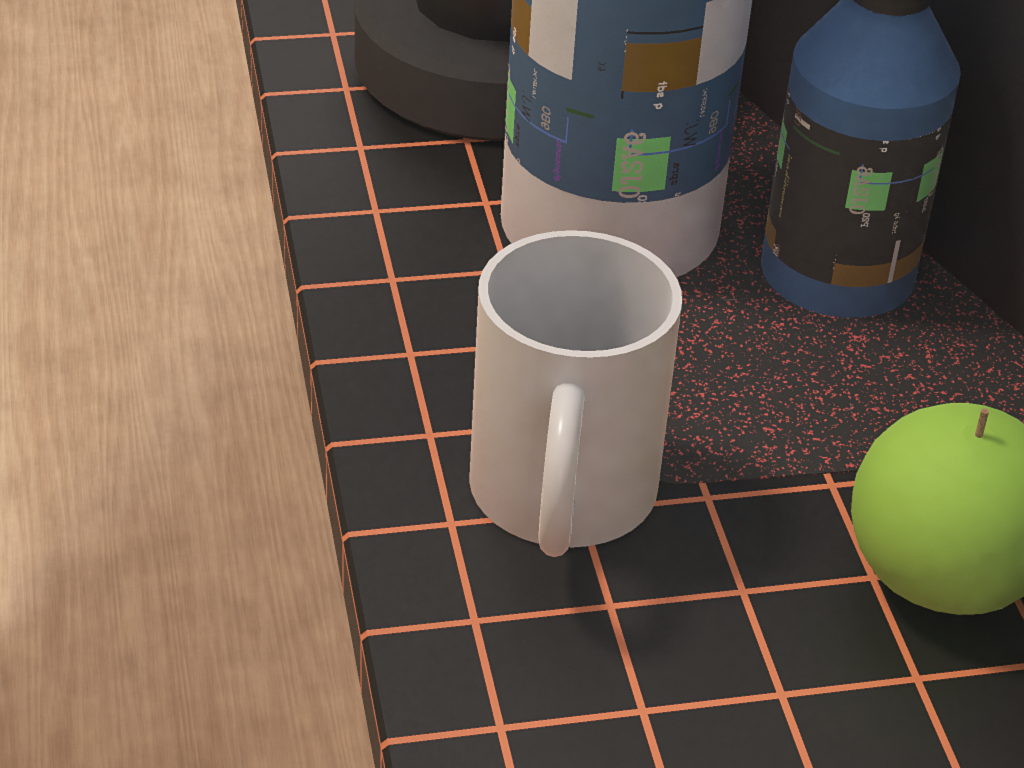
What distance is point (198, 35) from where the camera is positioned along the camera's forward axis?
100.81 inches

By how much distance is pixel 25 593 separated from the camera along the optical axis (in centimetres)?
185.5

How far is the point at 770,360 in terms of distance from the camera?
0.787m

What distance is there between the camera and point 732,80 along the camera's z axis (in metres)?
0.780

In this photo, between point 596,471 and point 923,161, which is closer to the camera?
point 596,471

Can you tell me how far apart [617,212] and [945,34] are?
0.139 meters

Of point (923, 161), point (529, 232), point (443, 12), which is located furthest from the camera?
point (443, 12)

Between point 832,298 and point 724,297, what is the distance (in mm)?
41

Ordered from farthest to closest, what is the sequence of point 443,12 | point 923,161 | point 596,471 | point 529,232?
point 443,12 → point 529,232 → point 923,161 → point 596,471

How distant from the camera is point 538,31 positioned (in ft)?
2.498

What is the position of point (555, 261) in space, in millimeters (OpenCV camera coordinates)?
(15, -41, 706)

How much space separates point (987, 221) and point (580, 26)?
0.178 m

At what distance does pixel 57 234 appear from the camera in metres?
2.248

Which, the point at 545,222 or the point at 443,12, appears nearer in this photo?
the point at 545,222

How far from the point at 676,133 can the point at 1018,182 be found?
128mm

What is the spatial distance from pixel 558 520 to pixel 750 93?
12.98 inches

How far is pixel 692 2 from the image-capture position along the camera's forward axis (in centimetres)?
73.8

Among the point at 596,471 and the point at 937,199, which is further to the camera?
the point at 937,199

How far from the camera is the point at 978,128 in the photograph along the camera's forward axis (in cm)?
79.1

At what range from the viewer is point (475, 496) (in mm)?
721

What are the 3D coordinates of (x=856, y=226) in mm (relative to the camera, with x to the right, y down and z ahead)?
(127, -58, 780)

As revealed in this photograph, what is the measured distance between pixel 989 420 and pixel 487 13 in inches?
12.04

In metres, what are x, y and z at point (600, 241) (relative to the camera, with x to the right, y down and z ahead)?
(0.029, -0.047, 0.701)
